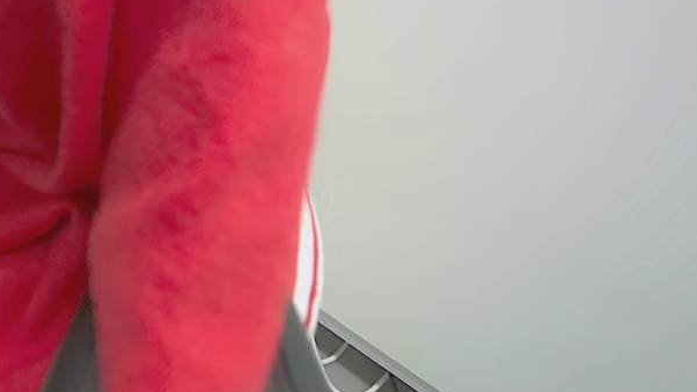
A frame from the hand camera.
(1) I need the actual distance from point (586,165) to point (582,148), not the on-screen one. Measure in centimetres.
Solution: 1.7 centimetres
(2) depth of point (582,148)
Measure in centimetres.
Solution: 60.2 centimetres
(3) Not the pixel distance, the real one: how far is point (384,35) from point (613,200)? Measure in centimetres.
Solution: 26.7 centimetres
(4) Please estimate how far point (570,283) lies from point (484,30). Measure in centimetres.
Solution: 27.1 centimetres
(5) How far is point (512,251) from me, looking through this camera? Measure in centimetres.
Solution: 66.5 centimetres
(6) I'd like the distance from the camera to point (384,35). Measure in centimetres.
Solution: 62.6 centimetres
